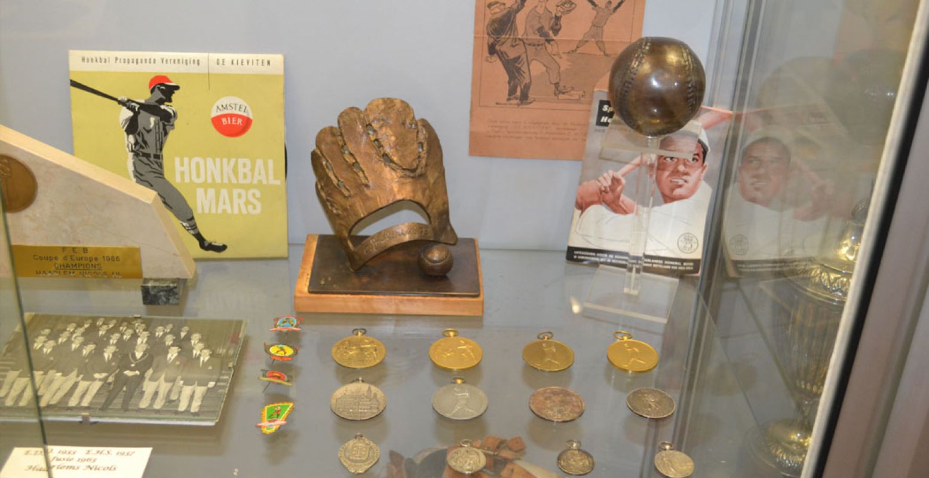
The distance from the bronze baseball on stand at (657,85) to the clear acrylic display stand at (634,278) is 0.201 meters.
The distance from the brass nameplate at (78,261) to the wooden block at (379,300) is 0.231 meters.
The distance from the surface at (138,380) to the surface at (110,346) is 0.048 meters.
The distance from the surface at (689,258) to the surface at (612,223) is 0.071 meters.
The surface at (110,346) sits 0.899 meters from the camera.
